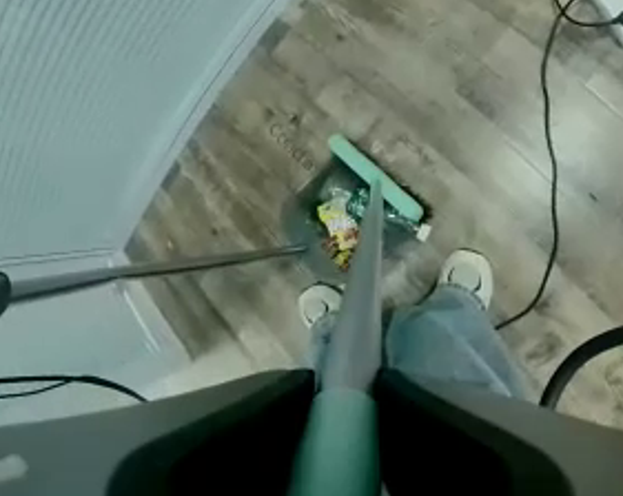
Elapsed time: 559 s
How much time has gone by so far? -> 559 seconds.
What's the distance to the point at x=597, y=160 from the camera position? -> 488 millimeters.
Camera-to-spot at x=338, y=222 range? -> 722 millimeters.
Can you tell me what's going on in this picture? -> Seen from above, a broom with a green head is resting over a dustpan that holds some colourful wrappers. Someone in jeans and pale shoes is standing on a wood-look floor. Black cables lie around, and there is a pale ribbed surface on the left.
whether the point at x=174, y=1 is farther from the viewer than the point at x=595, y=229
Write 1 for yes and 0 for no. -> 1
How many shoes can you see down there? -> There are two shoes in view.
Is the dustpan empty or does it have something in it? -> It has wrappers in it.
